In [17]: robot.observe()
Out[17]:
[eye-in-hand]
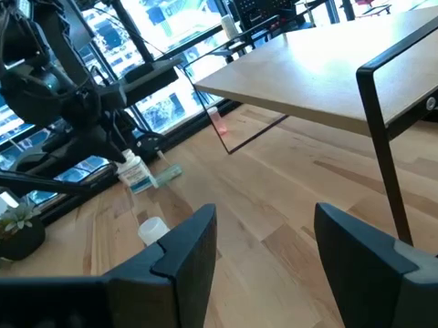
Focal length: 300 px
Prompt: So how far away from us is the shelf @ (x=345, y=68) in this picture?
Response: 10.0 inches

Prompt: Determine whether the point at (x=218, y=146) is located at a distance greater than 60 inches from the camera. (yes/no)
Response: no

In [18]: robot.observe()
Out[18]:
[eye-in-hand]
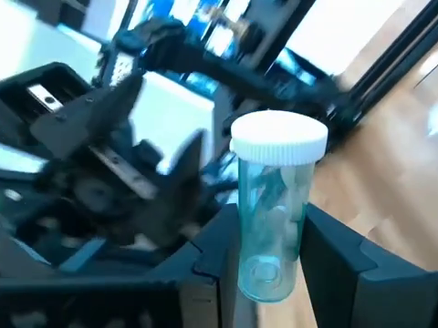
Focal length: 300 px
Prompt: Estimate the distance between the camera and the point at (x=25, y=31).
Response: 116.0 inches

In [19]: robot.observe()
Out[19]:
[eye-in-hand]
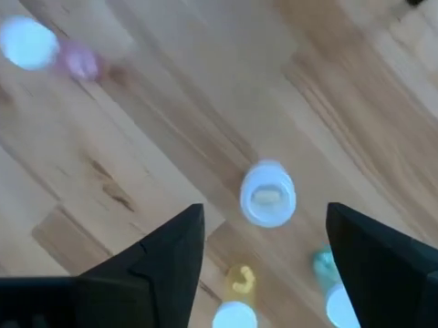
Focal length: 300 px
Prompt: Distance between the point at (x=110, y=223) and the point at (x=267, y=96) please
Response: 6.3 inches

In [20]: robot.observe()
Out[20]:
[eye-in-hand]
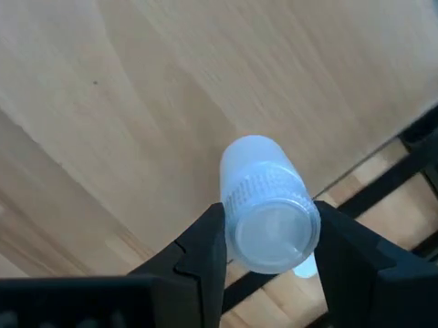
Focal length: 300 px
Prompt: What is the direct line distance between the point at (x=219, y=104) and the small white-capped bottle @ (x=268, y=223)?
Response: 3.1 inches

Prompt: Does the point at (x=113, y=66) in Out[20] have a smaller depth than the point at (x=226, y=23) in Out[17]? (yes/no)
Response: yes

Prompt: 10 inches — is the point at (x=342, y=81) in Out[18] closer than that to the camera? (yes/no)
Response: no

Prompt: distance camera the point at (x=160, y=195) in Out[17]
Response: 22.3 inches

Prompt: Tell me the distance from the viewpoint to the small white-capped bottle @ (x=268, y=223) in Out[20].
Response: 3.6 inches

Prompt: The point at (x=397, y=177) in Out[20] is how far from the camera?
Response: 5.2 inches

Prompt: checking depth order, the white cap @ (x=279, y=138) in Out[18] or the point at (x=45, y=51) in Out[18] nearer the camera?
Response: the white cap @ (x=279, y=138) in Out[18]

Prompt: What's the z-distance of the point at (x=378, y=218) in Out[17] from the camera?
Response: 11.5 inches

